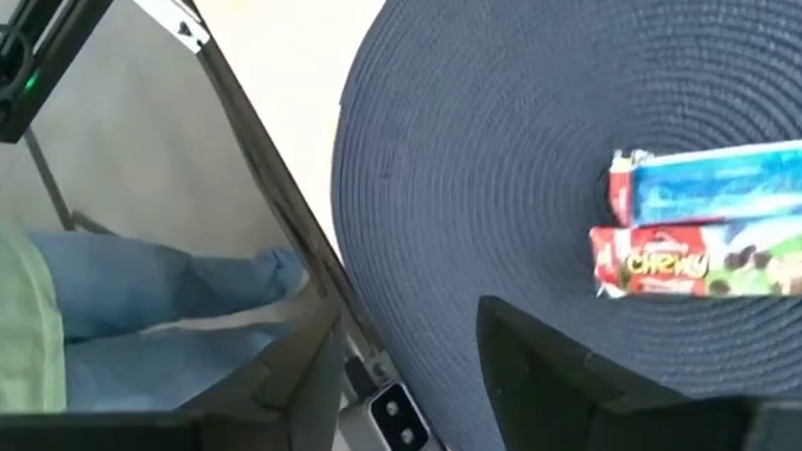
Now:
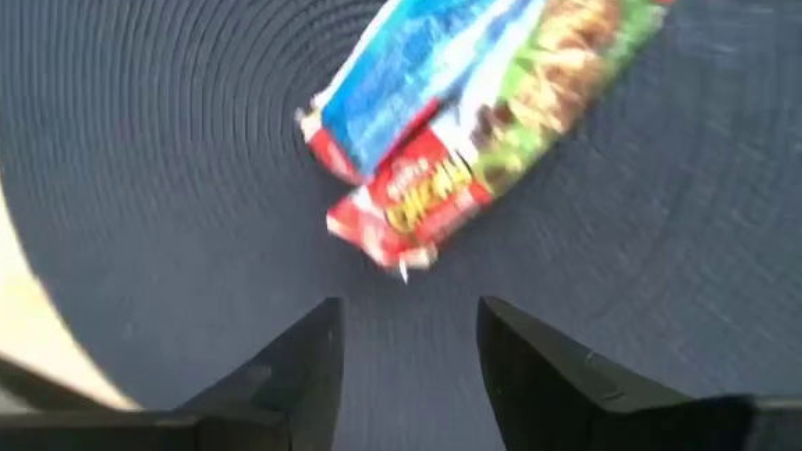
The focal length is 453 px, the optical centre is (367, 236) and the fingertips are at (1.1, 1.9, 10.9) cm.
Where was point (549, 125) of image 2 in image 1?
[782, 287]
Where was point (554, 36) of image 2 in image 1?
out of view
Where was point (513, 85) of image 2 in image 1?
[785, 250]
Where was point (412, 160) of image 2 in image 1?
[676, 241]
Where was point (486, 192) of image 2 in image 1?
[703, 290]
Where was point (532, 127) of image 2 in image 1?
[770, 279]
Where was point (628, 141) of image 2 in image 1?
out of view
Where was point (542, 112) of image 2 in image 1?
[786, 276]
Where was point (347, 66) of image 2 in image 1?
[688, 156]
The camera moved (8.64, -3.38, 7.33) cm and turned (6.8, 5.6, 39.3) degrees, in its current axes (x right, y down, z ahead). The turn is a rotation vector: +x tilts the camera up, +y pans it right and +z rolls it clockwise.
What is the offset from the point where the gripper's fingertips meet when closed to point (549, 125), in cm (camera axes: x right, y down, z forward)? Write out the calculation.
Same point in image 1: (782, 287)
Lens distortion: small
Corrected for the turn = (782, 287) rotated by (-6.8, -5.6, -39.3) degrees = (666, 94)
Parallax in x = 666 - 549 = 117 px
Pixels from centre = 666 - 367 = 299 px
Depth = (focal length * move right - pixels from centre * move ahead) / parallax = (453 * 8.64 - 299 * 7.33) / 117 = (3913.92 - 2191.67) / 117 = 1722.25 / 117 = 14.7 cm
Right of the camera = (x - centre x) * depth / focal length = (549 - 367) * 14.7 / 453 = 5.9 cm
Down from the camera = (y - centre y) * depth / focal length = (125 - 236) * 14.7 / 453 = -3.6 cm
Offset = (right, down, depth) - fingertips = (5.9, -3.6, 14.7) - (1.1, 1.9, 10.9) = (4.8, -5.5, 3.8) cm
Between the fingers? no
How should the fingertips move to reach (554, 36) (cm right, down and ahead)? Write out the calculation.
Same point in image 1: out of view, so can't triangulate
Depth: about 13.2 cm
Right of the camera = (x - centre x) * depth / focal length = (554 - 367) * 13.2 / 453 = 5.4 cm
Down from the camera = (y - centre y) * depth / focal length = (36 - 236) * 13.2 / 453 = -5.8 cm
Offset = (right, down, depth) - fingertips = (5.4, -5.8, 13.2) - (1.1, 1.9, 10.9) = (4.3, -7.7, 2.3) cm
Between the fingers? no
